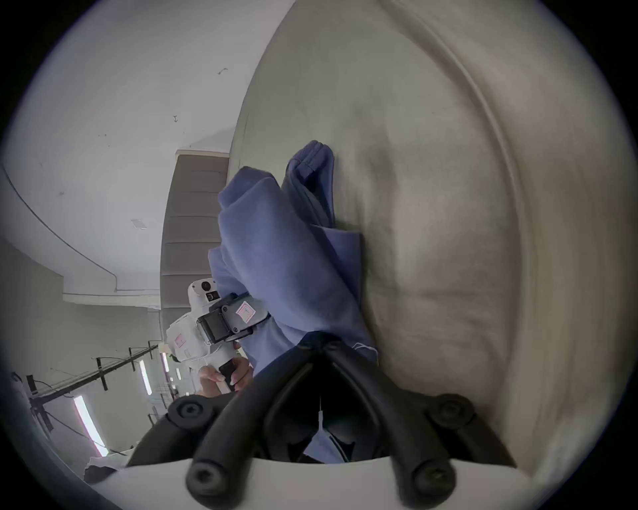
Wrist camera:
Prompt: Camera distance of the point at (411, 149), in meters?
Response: roughly 0.065 meters

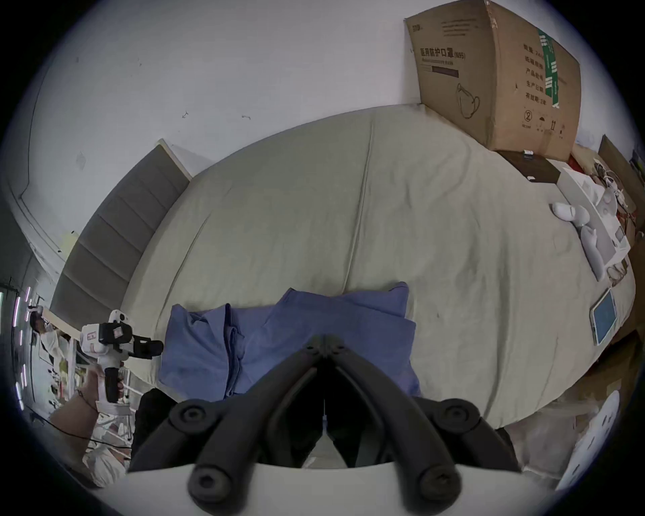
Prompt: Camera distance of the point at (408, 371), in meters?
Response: roughly 0.181 meters

